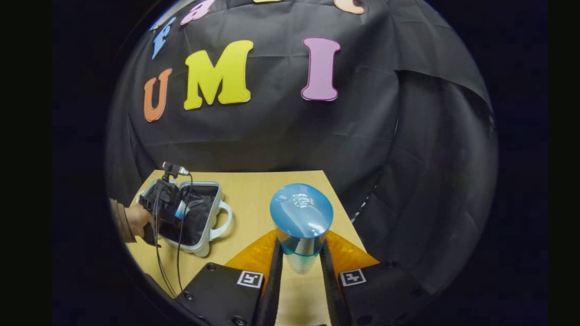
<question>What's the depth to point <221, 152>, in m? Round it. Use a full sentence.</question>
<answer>Point <221, 152> is at a depth of 0.79 m.</answer>
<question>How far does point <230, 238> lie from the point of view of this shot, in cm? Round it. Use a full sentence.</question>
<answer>The z-distance from the camera to point <230, 238> is 47 cm.</answer>
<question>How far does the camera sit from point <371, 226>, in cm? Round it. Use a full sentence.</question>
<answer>Looking through the camera, point <371, 226> is about 96 cm away.</answer>
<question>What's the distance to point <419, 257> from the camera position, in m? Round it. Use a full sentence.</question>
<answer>The distance from the camera to point <419, 257> is 0.53 m.</answer>
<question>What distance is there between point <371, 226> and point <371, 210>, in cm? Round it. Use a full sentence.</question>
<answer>The real-world distance between point <371, 226> and point <371, 210> is approximately 13 cm.</answer>
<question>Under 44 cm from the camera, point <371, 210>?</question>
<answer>No</answer>
